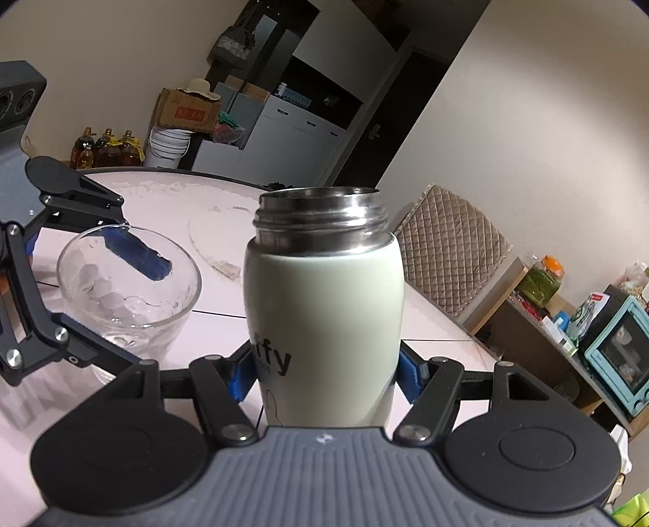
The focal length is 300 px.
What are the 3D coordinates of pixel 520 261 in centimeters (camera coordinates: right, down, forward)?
(79.4, -6.1, 105.7)

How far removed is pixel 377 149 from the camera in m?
2.922

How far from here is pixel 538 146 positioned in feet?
3.190

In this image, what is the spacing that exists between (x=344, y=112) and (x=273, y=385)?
3.250m

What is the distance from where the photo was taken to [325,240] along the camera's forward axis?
0.088 meters

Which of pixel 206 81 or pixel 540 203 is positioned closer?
pixel 540 203

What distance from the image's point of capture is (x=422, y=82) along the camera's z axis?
2543 millimetres

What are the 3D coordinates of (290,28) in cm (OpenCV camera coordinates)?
(-28.9, -198.5, 181.3)

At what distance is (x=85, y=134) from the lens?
54.12 inches

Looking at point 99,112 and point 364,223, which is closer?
point 364,223

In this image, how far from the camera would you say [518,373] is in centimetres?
7.5

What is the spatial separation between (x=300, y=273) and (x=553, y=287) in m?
1.211

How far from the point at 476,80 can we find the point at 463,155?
15.83 inches

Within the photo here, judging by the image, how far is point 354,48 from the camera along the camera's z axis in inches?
84.60

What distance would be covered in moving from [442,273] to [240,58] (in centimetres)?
205.7

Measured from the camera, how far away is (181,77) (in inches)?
66.22

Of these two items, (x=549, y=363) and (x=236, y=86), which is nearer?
(x=549, y=363)
